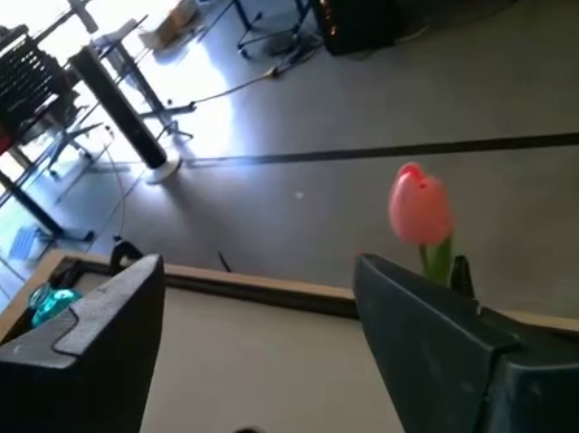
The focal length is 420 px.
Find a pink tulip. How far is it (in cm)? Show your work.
Location: (418, 200)
Edge pixels: (410, 164), (426, 246)
Size in the image = √((426 - 410)² + (246 - 164)²) = 84 px
Physical size ≈ 4.3 cm
Depth = focal length × physical size / size in the image = 420 × 4.3 / 84 = 21.5 cm
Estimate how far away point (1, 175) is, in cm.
257.1
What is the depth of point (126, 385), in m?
0.076
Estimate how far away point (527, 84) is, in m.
1.925
